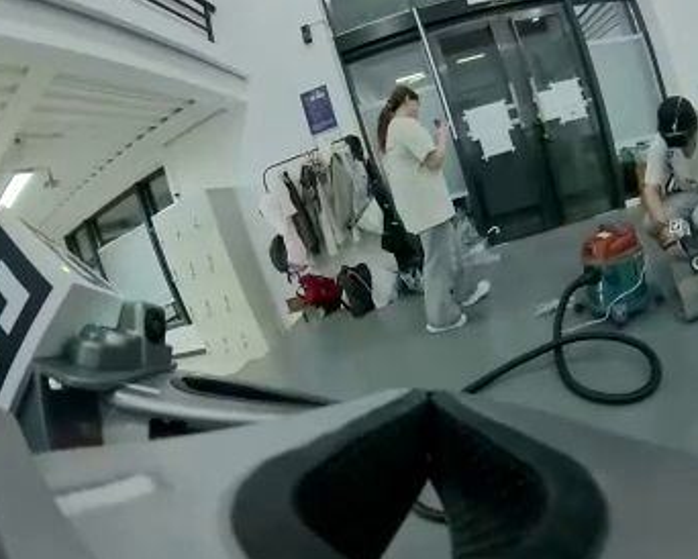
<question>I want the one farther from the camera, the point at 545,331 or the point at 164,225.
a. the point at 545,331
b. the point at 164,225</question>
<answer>b</answer>
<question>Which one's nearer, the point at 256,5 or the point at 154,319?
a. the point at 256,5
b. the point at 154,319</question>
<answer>b</answer>
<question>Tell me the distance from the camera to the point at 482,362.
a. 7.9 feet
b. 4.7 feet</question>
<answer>b</answer>
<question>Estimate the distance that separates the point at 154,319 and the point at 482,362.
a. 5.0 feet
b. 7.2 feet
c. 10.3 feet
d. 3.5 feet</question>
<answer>a</answer>
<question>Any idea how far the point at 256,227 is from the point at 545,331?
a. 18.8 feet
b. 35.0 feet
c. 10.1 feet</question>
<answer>c</answer>
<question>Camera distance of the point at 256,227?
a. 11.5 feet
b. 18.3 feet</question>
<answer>a</answer>
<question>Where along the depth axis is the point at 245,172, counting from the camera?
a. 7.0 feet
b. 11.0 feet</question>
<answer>b</answer>
